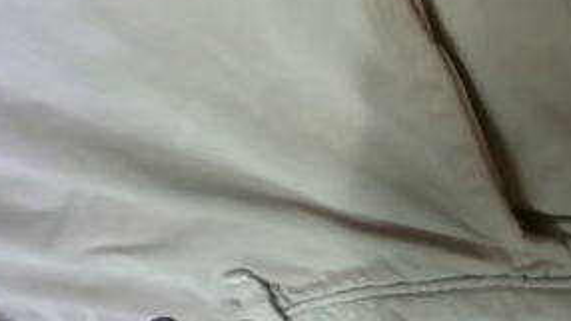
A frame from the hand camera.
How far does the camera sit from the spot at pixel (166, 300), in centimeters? 24.2
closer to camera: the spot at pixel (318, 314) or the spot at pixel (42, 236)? spot at pixel (318, 314)
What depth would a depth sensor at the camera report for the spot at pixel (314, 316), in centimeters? 22.0
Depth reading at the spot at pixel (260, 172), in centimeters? 20.1
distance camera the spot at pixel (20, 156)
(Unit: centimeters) 23.7
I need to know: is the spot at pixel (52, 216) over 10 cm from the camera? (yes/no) yes
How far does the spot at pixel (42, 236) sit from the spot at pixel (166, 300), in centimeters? 5.0
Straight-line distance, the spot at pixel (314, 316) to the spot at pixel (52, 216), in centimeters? 9.8
